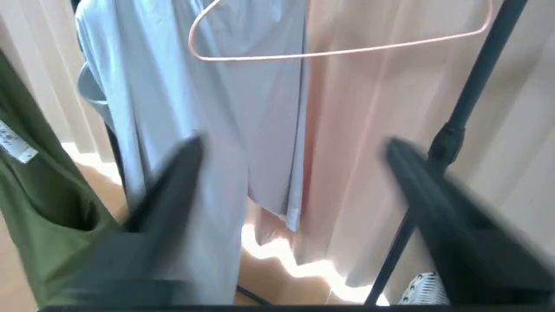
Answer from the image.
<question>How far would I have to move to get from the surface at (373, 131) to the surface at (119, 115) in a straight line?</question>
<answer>545mm</answer>
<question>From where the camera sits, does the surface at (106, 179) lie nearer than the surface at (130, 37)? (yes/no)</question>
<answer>no</answer>
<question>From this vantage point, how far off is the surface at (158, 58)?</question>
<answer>356mm</answer>
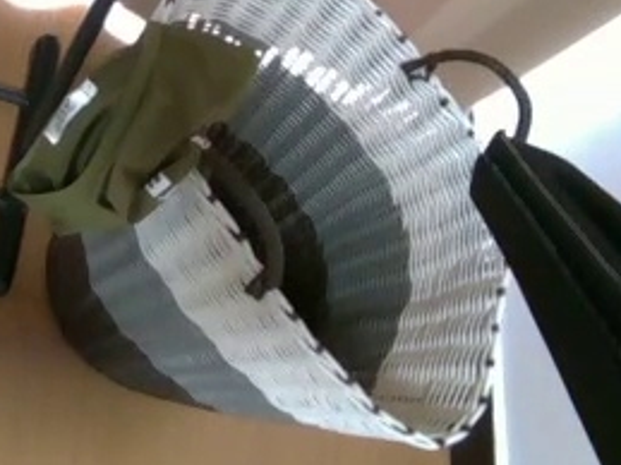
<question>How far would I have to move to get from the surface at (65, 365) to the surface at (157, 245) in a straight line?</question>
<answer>339mm</answer>
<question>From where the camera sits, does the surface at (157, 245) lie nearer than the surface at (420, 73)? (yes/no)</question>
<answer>yes</answer>
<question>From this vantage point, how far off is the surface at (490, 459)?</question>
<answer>1149mm</answer>
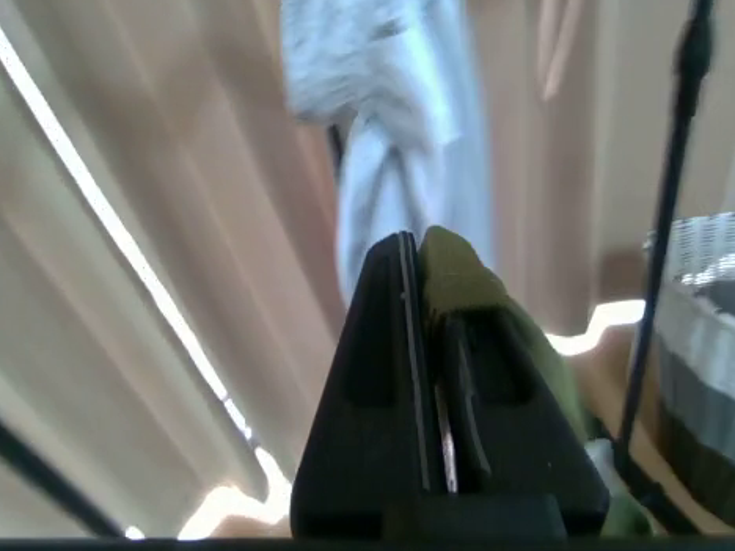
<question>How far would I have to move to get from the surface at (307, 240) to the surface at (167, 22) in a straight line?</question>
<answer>332mm</answer>
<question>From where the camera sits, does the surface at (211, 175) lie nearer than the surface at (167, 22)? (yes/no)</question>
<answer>no</answer>
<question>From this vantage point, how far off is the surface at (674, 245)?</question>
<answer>824mm</answer>
